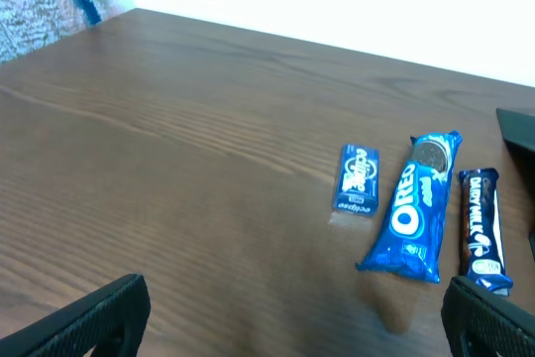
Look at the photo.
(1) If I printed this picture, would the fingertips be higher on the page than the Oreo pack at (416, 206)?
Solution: no
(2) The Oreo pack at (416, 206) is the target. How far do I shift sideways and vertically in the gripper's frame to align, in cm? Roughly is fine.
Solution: right by 10 cm, then down by 6 cm
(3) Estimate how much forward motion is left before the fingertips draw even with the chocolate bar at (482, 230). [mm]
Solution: around 149 mm
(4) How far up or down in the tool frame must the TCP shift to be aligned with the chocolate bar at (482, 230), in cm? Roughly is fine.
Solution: down by 8 cm
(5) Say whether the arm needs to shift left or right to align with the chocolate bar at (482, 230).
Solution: right
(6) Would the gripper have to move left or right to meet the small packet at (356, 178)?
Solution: right
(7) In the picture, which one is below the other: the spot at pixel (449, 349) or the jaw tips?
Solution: the spot at pixel (449, 349)
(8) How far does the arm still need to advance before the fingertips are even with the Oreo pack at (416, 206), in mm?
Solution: around 152 mm
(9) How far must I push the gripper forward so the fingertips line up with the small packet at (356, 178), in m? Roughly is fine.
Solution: around 0.20 m
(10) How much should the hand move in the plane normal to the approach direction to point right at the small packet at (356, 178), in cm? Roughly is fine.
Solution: right by 6 cm, then down by 6 cm
